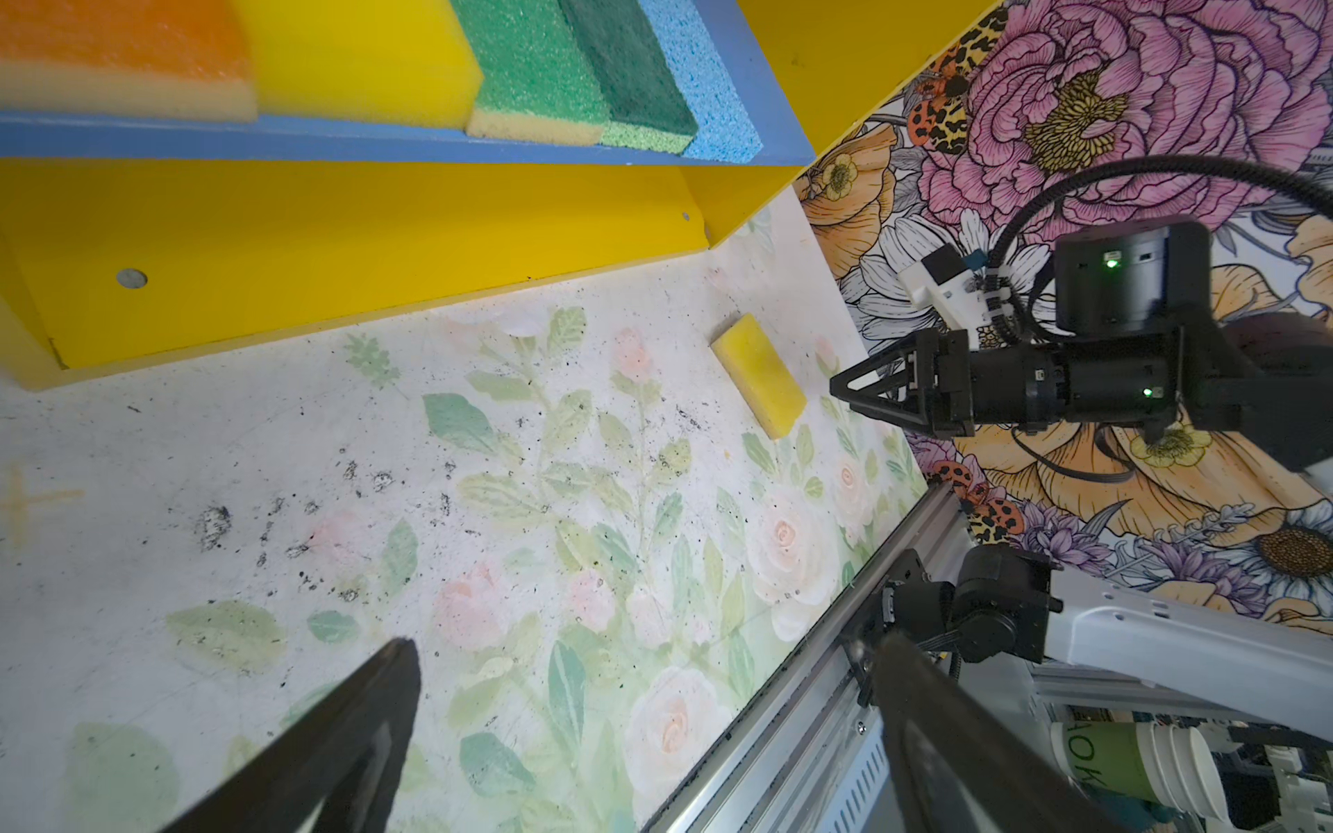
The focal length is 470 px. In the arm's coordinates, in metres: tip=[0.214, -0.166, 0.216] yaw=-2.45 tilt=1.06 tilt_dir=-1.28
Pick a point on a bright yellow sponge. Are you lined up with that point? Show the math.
Bright yellow sponge: pixel (349, 59)
Going straight down, the gripper lands at: (415, 662)
Error right in the picture ≈ -0.087 m
Error up in the picture ≈ 0.157 m
Picture right, in the arm's axes = (cos(yaw), sin(yaw)) = (cos(-2.45), sin(-2.45)) = (-0.770, -0.638)
Picture up, in the arm's axes = (-sin(yaw), cos(yaw)) = (0.638, -0.770)
Move = error right * picture right + error up * picture up = -0.087 * (-0.770, -0.638) + 0.157 * (0.638, -0.770) = (0.167, -0.065) m
Goal = tip + move = (0.214, -0.166) + (0.167, -0.065) = (0.381, -0.231) m
Distance to move = sqrt(0.167^2 + (-0.065)^2) = 0.179 m
Lined up (within 0.02 m)? 0.179 >= 0.02, so no
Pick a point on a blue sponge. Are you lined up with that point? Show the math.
Blue sponge: pixel (729, 137)
Going straight down, the gripper lands at: (415, 662)
Error right in the picture ≈ 0.096 m
Error up in the picture ≈ 0.279 m
Picture right, in the arm's axes = (cos(yaw), sin(yaw)) = (cos(-2.45), sin(-2.45)) = (-0.770, -0.638)
Picture up, in the arm's axes = (-sin(yaw), cos(yaw)) = (0.638, -0.770)
Move = error right * picture right + error up * picture up = 0.096 * (-0.770, -0.638) + 0.279 * (0.638, -0.770) = (0.104, -0.276) m
Goal = tip + move = (0.214, -0.166) + (0.104, -0.276) = (0.318, -0.442) m
Distance to move = sqrt(0.104^2 + (-0.276)^2) = 0.295 m
Lined up (within 0.02 m)? 0.295 >= 0.02, so no
